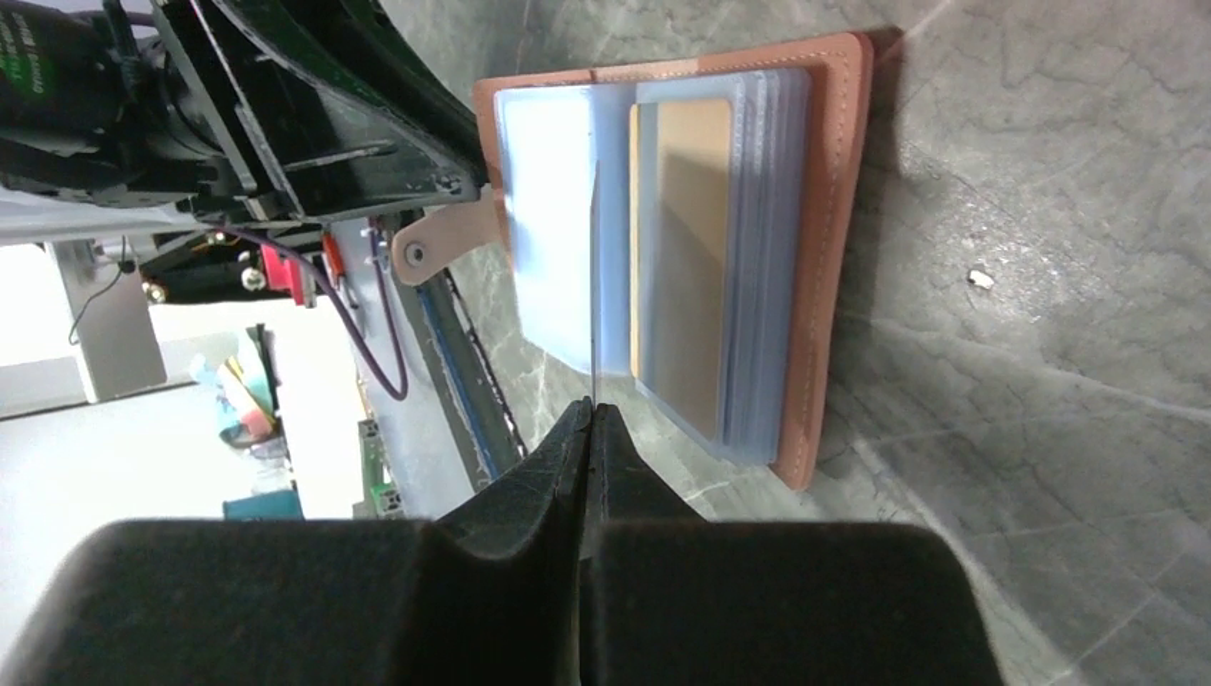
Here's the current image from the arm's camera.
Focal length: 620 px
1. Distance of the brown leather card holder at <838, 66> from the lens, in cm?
12.5 centimeters.
